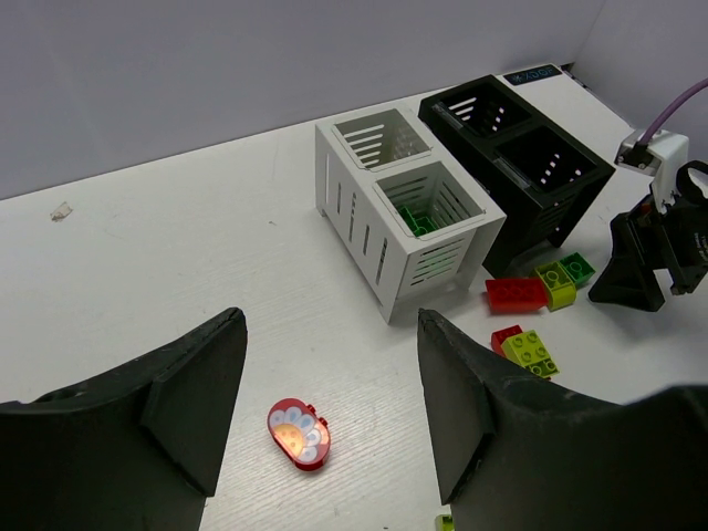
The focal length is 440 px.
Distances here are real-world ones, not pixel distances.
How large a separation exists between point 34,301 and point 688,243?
0.664m

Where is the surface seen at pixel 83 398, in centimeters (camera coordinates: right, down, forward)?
(-4.3, 2.1, 7.1)

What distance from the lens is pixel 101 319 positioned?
462mm

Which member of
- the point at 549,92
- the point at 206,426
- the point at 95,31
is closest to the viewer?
the point at 206,426

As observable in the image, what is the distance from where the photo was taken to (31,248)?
1.673ft

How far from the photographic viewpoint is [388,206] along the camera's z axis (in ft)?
1.286

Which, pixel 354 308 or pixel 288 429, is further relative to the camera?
pixel 354 308

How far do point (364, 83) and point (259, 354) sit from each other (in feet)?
1.417

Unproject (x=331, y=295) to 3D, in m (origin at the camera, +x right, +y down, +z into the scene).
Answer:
(-0.016, 0.029, 0.489)

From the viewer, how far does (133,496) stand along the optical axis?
0.073 metres

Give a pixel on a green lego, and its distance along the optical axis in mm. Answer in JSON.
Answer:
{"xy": [419, 219], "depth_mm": 494}

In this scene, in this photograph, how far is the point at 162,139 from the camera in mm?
578

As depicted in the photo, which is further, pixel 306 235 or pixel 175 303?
pixel 306 235

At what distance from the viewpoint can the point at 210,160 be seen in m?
0.601

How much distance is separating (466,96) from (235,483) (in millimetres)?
478

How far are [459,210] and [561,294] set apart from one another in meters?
0.161

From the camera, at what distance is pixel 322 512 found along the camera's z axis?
370 millimetres

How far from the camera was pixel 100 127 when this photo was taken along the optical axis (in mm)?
531
